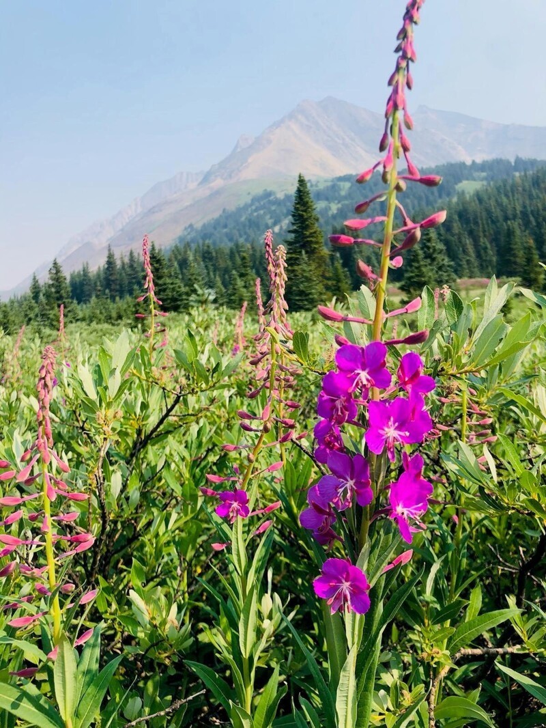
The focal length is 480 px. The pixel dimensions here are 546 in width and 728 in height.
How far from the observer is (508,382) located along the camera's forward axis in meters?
1.97

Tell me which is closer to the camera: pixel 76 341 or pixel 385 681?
pixel 385 681

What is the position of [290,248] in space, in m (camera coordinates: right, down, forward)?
(1.70, -11.25, 46.97)

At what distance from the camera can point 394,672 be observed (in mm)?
1534

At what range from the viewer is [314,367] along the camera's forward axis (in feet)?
6.55

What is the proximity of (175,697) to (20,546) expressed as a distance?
2.79 ft

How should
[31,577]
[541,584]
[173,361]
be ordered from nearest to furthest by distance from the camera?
1. [31,577]
2. [541,584]
3. [173,361]

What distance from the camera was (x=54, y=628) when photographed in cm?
122

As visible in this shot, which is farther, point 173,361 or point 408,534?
point 173,361

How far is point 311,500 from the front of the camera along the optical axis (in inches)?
44.0

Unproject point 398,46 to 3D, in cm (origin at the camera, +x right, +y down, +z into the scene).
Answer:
(31, -77, 117)

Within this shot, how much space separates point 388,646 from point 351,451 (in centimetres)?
111

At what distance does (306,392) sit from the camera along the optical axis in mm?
4715

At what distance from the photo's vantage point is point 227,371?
7.73ft

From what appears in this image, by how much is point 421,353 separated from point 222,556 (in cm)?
139

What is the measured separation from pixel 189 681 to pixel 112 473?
0.98 meters

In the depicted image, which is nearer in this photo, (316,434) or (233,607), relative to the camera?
(316,434)

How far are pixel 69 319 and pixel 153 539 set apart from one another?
6140 centimetres

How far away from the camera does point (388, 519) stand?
42.4 inches

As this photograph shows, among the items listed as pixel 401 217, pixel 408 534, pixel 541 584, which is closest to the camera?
pixel 408 534

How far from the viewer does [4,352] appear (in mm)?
7469

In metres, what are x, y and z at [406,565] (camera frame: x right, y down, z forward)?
(0.56, 0.84, 2.01)

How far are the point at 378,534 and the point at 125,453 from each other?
2.05m
